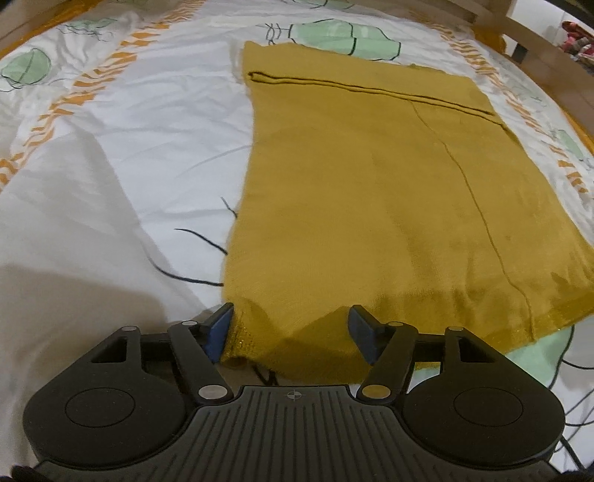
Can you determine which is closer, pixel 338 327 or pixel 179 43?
pixel 338 327

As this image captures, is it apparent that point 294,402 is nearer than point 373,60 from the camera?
Yes

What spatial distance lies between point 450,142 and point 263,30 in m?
0.392

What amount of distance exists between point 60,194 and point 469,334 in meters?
0.219

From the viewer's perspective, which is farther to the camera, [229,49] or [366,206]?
[229,49]

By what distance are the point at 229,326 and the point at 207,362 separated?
0.175 feet

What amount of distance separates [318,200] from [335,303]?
0.071m

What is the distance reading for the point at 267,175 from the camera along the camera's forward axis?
18.6cm

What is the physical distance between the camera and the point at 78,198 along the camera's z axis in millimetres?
130

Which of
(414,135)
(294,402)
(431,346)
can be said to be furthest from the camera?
(414,135)

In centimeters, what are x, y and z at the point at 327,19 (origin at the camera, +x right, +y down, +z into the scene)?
(7.7, -50.8, 45.5)

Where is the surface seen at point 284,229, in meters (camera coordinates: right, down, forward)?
(-0.005, -0.011, 0.163)

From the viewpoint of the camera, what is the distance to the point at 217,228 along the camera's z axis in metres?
0.161

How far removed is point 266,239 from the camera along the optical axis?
0.157 metres

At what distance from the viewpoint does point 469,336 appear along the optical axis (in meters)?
0.083

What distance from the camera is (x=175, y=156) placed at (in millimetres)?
188

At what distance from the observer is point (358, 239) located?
16.5cm

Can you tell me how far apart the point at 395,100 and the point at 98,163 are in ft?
1.025

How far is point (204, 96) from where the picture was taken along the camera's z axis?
0.796 ft

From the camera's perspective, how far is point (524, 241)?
0.584 feet

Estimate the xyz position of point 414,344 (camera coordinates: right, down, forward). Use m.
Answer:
(0.042, 0.034, 0.086)

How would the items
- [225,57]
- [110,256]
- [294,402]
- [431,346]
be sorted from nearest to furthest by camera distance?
[294,402] < [431,346] < [110,256] < [225,57]

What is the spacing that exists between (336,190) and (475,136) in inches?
8.79
